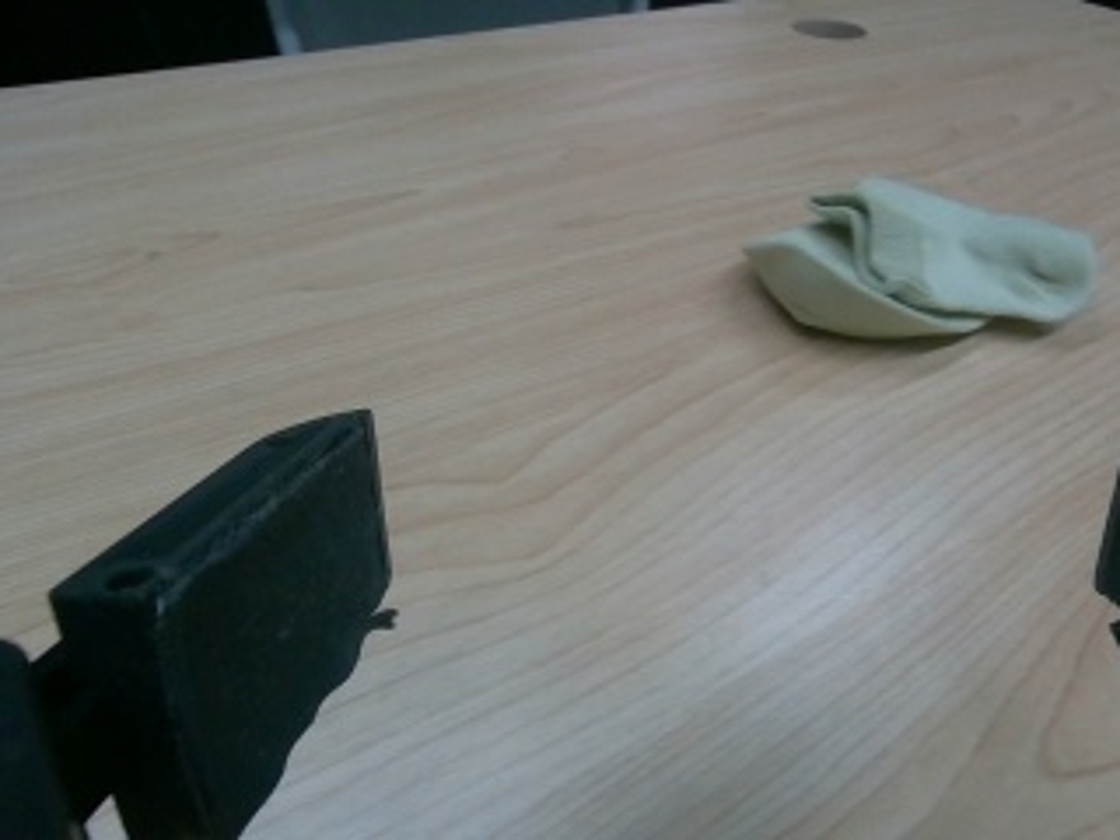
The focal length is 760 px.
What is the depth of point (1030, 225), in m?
0.252
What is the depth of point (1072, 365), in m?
0.228
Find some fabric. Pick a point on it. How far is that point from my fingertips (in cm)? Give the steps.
Where the fingertips would meet: pixel (737, 471), depth ≈ 11.4 cm
Fabric: pixel (911, 267), depth ≈ 24.9 cm
Forward = object depth − fingertip depth = 24.9 − 11.4 = 13.5 cm
Right of the fingertips ≈ 6.9 cm
Down from the fingertips ≈ -5.8 cm
Distance = √(forward² + right² + down²) = √(13.5² + 6.9² + (-5.8)²) = 16.2 cm
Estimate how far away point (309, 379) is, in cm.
21.0
